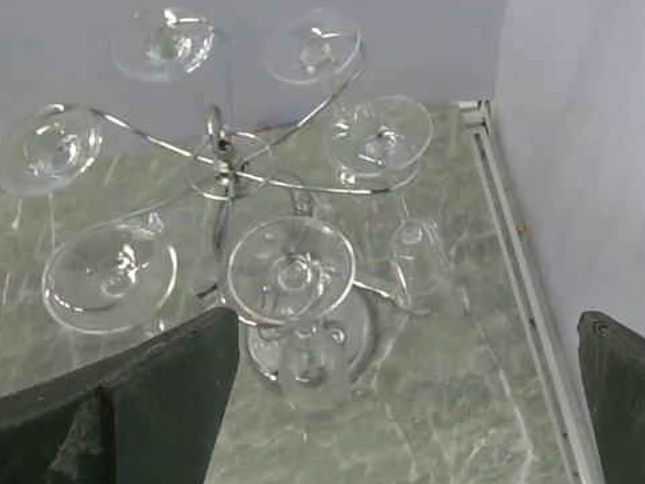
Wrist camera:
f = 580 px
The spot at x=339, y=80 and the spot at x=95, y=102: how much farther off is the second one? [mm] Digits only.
383
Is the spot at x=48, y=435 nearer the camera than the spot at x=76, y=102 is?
Yes.
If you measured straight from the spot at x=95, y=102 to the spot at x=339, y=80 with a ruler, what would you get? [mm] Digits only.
484
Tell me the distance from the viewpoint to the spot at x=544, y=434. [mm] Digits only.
575
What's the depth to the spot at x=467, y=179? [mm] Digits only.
747
